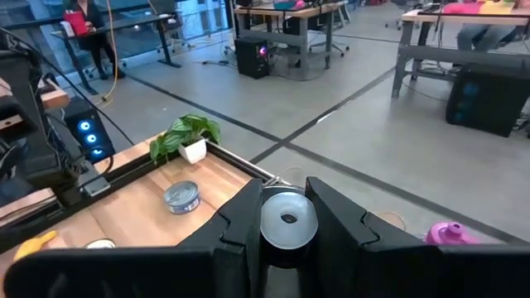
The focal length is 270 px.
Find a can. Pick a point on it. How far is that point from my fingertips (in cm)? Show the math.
Where the fingertips would meet: pixel (289, 192), depth ≈ 10.9 cm
Can: pixel (180, 194), depth ≈ 65.2 cm
Ahead = object depth − fingertip depth = 65.2 − 10.9 = 54.3 cm
Right of the fingertips ≈ -21.0 cm
Down from the fingertips ≈ 10.0 cm
Distance = √(ahead² + right² + down²) = √(54.3² + (-21.0)² + 10.0²) = 59.1 cm
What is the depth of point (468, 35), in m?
3.04
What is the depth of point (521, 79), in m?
1.94
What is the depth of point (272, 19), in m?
3.56
